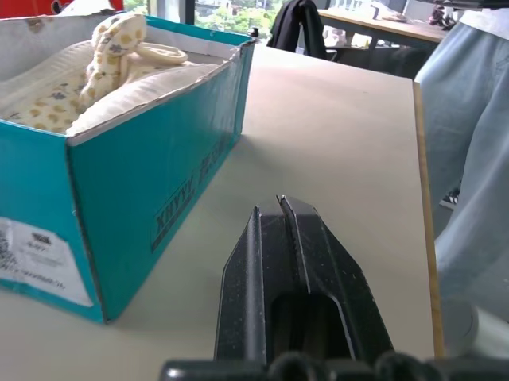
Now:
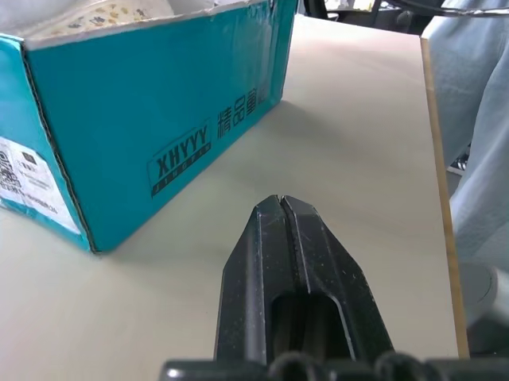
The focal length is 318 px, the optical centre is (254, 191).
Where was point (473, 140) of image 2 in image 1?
[463, 178]
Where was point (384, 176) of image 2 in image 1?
[371, 218]
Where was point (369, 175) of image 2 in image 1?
[357, 216]
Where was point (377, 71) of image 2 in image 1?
[371, 112]
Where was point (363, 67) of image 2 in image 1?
[358, 108]
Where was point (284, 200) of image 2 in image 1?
on the gripper
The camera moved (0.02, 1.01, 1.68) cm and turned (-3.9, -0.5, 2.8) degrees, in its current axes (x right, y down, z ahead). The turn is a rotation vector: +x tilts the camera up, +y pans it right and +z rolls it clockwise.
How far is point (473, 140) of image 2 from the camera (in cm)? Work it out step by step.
In image 1: (463, 178)
Lens distortion: small
Without the rotation = (463, 178) rotated by (3.9, 0.5, -2.8) degrees = (467, 146)
Parallax in x = 467 − 473 = -6 px, too small to triangulate
Depth ≈ 63.0 cm
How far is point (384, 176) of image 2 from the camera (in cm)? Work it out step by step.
In image 1: (371, 218)
Lens distortion: small
Without the rotation = (371, 218) rotated by (3.9, 0.5, -2.8) degrees = (374, 191)
Parallax in y = 191 − 176 = 15 px
Pixels from centre = 191 − 191 = 0 px
Depth = (focal length × move down − pixels from centre × move ahead) ÷ parallax = (318 × 1.01 − 0 × 1.68) ÷ 15 = (321.18 − 0) ÷ 15 = 321.18 ÷ 15 = 21.4 cm
